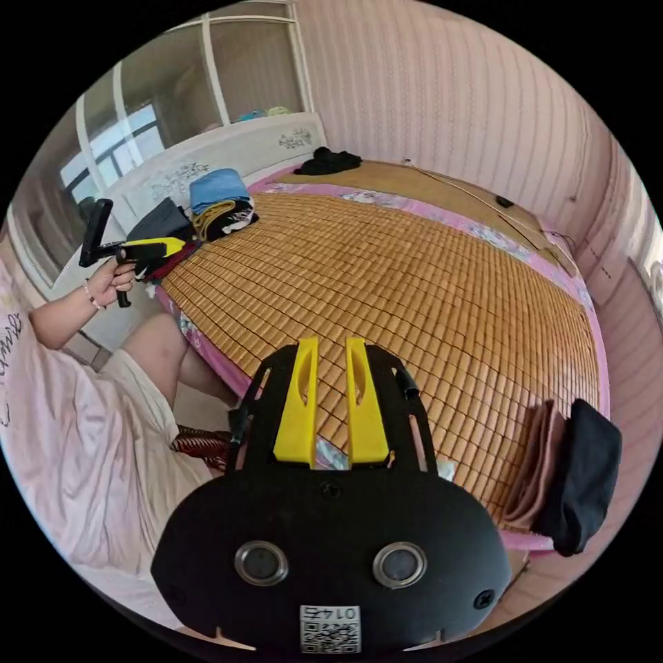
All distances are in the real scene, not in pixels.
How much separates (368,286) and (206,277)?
1.527ft

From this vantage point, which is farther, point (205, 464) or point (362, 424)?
point (205, 464)

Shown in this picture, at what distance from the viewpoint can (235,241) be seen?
0.580 m

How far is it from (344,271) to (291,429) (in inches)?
16.55

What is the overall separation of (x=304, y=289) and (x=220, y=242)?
46.6 centimetres

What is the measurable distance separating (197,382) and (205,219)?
57.4 centimetres

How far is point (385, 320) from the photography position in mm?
356

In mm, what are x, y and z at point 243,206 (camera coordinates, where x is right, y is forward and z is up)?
(-332, 571, 485)

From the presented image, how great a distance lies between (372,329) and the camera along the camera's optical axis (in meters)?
0.349

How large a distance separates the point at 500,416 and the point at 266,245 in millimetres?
704

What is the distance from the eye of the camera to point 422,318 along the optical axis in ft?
1.155

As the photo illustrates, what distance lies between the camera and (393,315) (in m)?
0.360

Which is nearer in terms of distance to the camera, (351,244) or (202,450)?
(202,450)

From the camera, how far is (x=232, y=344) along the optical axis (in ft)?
1.176

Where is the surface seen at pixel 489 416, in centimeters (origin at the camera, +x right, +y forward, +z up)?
(25.8, 24.3, -12.8)

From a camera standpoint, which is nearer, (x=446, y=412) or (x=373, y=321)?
(x=446, y=412)

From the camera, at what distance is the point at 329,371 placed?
0.312m

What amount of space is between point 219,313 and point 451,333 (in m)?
0.498

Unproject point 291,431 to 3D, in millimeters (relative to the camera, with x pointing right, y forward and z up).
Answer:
(-15, 65, -34)

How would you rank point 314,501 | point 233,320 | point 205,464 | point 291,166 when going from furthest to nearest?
point 291,166, point 233,320, point 205,464, point 314,501

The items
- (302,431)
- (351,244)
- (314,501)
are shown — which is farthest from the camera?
(351,244)

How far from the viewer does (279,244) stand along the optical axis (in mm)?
529

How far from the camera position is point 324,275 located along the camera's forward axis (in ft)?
1.426
